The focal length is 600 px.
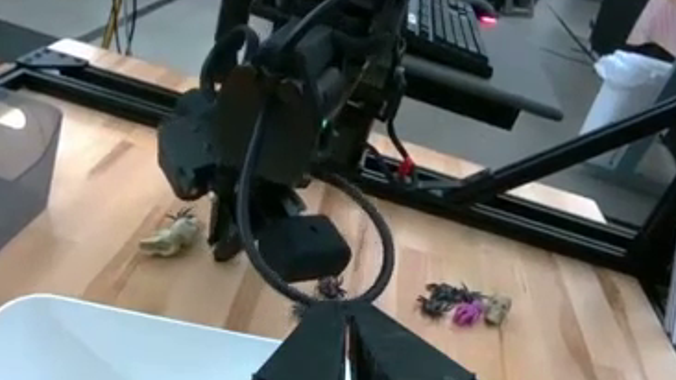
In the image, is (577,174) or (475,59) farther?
(577,174)

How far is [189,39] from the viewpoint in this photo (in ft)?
11.50

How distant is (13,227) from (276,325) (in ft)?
0.71

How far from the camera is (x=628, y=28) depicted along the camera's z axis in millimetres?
4033

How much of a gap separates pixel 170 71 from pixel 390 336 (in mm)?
775

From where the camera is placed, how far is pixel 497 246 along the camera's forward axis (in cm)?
65.5

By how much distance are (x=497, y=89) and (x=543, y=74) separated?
20.9 cm

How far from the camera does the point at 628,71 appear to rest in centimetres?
327.5

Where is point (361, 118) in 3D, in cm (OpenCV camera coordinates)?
(2.3, -7.5, 64.8)

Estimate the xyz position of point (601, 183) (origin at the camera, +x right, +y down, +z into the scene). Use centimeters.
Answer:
(135.9, -2.8, 321.7)

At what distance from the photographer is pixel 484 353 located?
0.49 metres

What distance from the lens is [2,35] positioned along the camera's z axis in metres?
2.87

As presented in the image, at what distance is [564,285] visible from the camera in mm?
622

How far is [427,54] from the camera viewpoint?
98.0 cm

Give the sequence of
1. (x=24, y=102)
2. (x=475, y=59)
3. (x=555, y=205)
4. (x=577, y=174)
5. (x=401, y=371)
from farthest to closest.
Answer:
1. (x=577, y=174)
2. (x=475, y=59)
3. (x=555, y=205)
4. (x=24, y=102)
5. (x=401, y=371)

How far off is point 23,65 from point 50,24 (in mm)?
2858

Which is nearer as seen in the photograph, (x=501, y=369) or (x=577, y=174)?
(x=501, y=369)

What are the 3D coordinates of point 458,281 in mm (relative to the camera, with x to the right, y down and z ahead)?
(113, 87, 572)

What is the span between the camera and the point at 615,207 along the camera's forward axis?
296.9cm

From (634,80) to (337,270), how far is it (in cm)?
329.4

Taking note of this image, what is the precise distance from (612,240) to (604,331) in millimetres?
165

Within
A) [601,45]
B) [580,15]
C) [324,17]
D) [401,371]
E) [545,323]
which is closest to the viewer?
[401,371]
